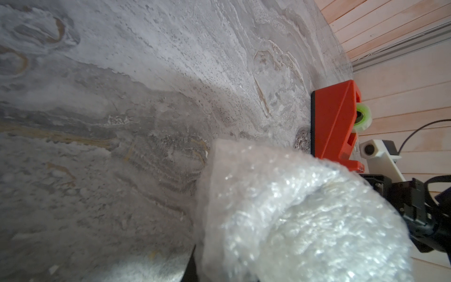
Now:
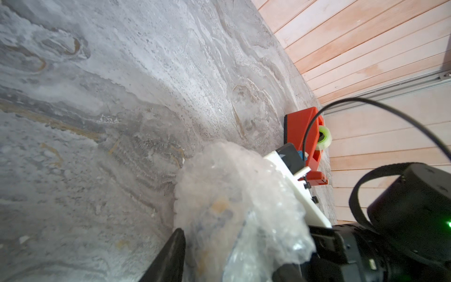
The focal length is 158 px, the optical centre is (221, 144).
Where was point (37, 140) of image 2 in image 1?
[41, 160]
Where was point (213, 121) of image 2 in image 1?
[234, 101]
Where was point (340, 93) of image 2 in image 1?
[376, 43]
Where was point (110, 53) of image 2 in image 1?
[103, 33]
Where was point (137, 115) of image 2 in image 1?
[148, 109]
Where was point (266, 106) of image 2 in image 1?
[291, 73]
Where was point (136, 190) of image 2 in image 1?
[161, 196]
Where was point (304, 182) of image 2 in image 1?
moved
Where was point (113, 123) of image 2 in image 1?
[123, 123]
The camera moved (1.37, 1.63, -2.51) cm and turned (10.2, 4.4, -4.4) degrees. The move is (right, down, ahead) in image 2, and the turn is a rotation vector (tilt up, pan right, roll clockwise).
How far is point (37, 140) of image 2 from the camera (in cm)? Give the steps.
Same point in image 1: (41, 160)
Lens distortion: small
With the camera's turn undone = (41, 160) rotated by (-10.2, -4.4, 4.4) degrees = (2, 176)
Shift in y = 176 - 140 = 36 px
Pixels from centre = 176 - 144 = 32 px
Depth = (focal length * move down - pixels from centre * move ahead) / shift = (158 * 1.63 - 32 * (-2.51)) / 36 = (257.54 - (-80.32)) / 36 = 337.86 / 36 = 9.4 cm
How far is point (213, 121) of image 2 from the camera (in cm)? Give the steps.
Same point in image 1: (234, 101)
Lens distortion: small
With the camera's turn undone = (234, 101) rotated by (-10.2, -4.4, 4.4) degrees = (224, 131)
Shift in x = 224 - 213 = 11 px
Pixels from centre = 224 - 221 = 3 px
Depth = (focal length * move right - pixels from centre * move ahead) / shift = (158 * 1.37 - 3 * (-2.51)) / 11 = (216.46 - (-7.53)) / 11 = 223.99 / 11 = 20.4 cm
